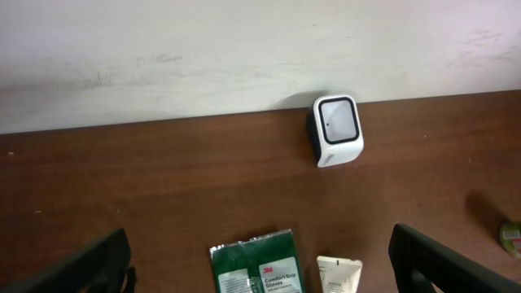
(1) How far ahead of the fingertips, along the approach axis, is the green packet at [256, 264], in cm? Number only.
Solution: 23.7
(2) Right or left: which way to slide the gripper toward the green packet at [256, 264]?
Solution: left
